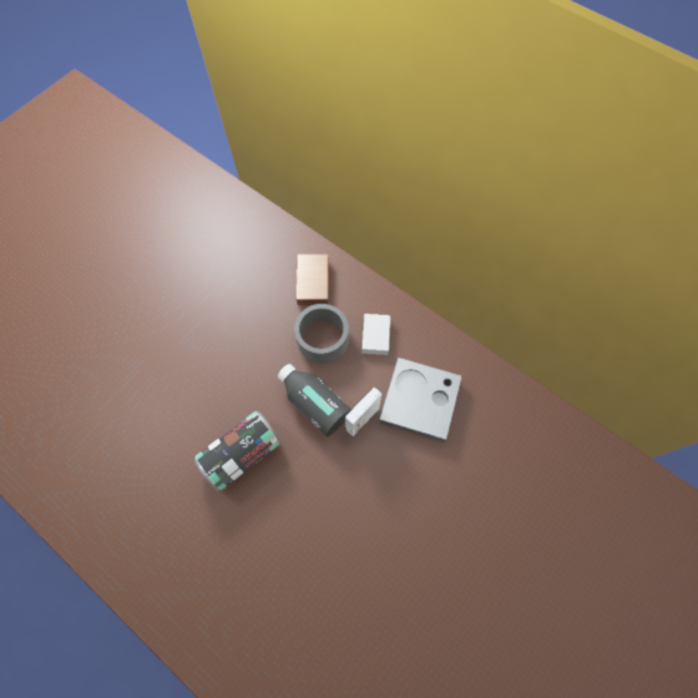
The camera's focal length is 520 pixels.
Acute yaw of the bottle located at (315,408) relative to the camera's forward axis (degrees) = 46
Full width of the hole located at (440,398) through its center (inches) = 1.1
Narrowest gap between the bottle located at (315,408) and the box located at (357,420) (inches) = 0.4
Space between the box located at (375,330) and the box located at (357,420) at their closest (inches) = 3.5
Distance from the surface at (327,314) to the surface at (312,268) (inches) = 3.8
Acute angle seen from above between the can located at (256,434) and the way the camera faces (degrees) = 51
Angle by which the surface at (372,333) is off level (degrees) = 0
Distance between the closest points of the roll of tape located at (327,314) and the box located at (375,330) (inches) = 1.0
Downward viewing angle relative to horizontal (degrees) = 68
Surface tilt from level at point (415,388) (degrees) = 1
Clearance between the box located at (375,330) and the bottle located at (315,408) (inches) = 3.7
